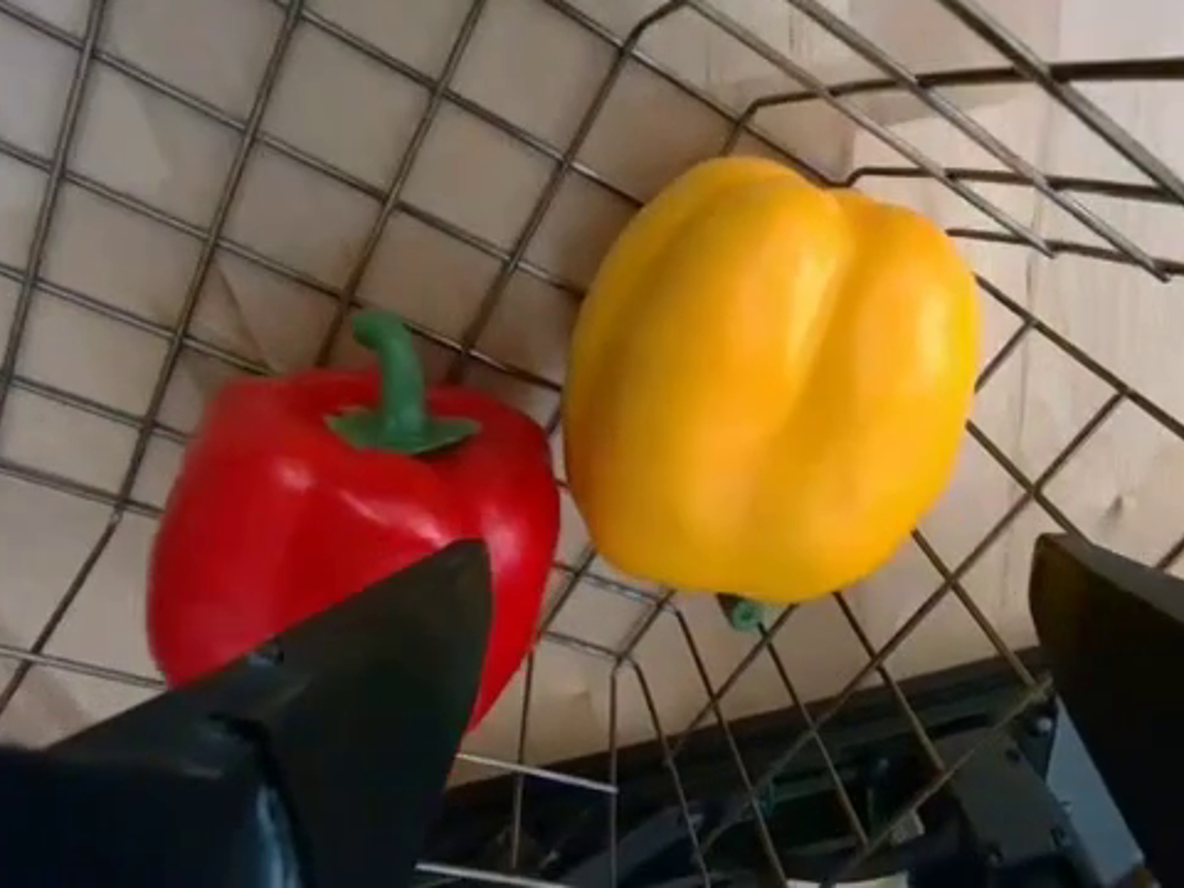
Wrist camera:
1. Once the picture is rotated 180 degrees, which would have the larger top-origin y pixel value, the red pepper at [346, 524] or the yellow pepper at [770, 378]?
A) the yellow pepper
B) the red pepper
A
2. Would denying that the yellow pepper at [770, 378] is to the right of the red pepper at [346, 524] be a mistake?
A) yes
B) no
A
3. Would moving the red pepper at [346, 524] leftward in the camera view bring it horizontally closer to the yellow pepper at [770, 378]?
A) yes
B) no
B
